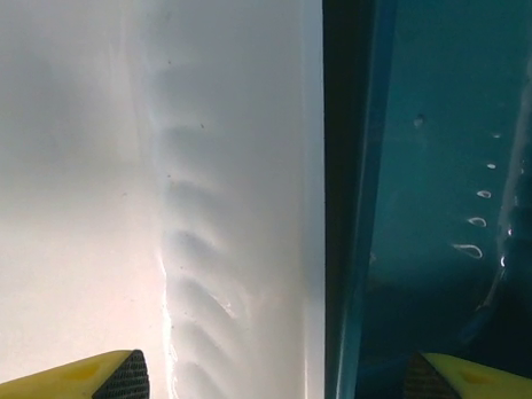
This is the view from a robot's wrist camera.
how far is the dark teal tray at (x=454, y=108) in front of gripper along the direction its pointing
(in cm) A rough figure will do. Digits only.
12
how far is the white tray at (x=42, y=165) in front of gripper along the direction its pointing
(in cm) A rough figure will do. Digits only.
4
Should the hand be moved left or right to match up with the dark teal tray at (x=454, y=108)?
right
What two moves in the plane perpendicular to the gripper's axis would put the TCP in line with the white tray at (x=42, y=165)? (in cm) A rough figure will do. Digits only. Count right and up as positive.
[-6, 3]
